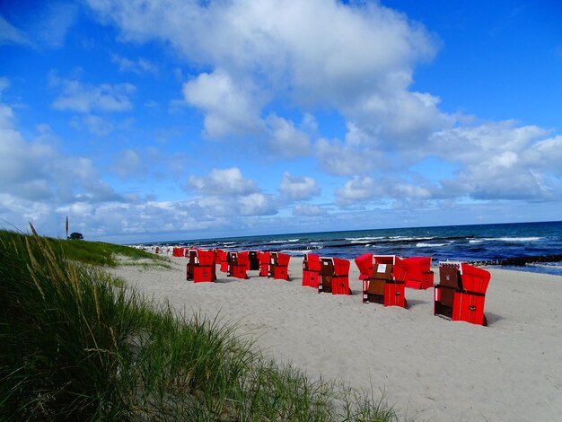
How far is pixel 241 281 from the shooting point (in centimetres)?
1423

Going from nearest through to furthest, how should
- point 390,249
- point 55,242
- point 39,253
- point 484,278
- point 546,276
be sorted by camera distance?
point 39,253 → point 55,242 → point 484,278 → point 546,276 → point 390,249

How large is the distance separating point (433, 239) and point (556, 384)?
213 ft

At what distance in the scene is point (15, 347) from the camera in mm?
2207

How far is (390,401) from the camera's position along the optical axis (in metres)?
3.93

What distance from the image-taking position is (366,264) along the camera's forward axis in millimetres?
10477

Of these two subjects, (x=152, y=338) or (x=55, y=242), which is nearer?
(x=152, y=338)

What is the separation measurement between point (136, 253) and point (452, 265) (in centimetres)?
1983

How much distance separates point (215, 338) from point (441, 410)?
2.42m

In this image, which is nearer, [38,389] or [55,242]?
[38,389]

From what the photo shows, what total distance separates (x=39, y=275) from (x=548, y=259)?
3178 cm

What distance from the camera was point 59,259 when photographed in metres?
3.05

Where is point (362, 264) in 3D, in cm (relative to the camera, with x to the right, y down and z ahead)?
(224, 147, 1044)

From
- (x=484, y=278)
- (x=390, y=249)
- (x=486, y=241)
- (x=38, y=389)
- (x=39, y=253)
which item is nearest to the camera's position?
(x=38, y=389)

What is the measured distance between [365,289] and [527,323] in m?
3.48

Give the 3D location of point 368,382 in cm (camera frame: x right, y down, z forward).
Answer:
(102, 200, 439)

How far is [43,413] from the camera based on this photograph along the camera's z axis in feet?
6.88

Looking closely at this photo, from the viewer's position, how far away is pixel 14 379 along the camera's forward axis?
2.05m

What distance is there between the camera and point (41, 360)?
2178 millimetres

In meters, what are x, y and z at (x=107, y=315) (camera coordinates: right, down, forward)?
(-1.29, 0.78, 2.81)

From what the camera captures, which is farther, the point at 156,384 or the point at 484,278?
the point at 484,278

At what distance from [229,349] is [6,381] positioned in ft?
5.72

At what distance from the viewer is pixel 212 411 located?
8.00 ft
